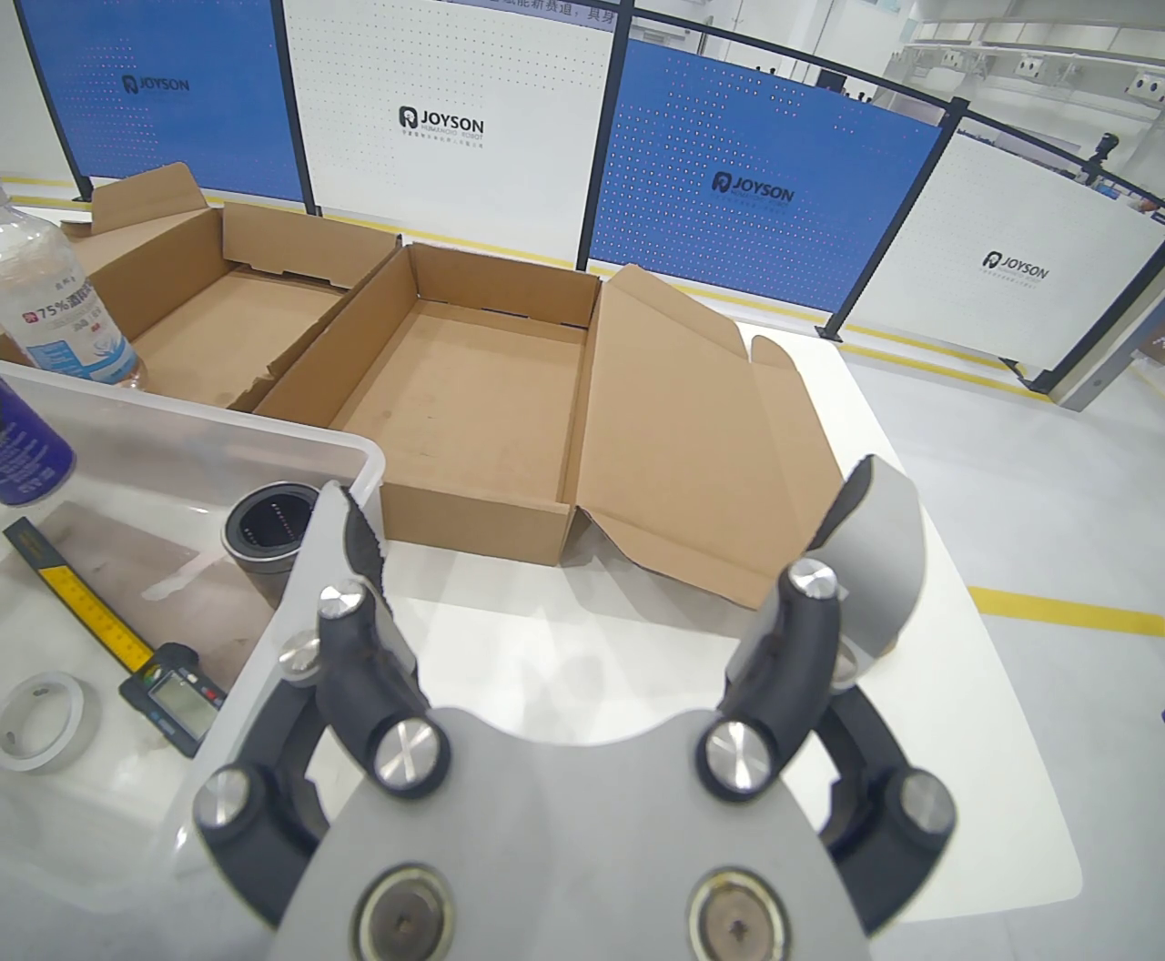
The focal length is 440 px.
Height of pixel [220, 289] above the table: 0.00 meters
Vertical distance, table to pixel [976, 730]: 0.00 meters
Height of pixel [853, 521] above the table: 0.21 meters
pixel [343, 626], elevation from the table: 0.20 meters
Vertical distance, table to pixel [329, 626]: 0.20 meters
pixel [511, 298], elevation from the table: 0.02 meters
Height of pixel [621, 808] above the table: 0.21 meters
